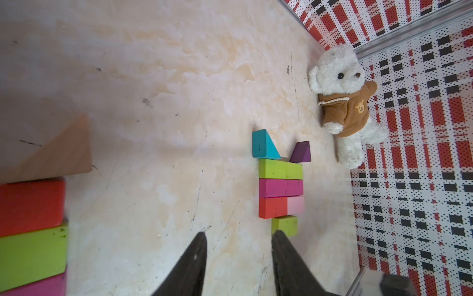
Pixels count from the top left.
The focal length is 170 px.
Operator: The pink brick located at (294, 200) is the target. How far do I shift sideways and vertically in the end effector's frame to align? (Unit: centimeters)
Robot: 10.6 centimeters right and 14.2 centimeters down
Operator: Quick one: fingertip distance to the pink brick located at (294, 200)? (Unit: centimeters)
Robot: 25.0 centimeters
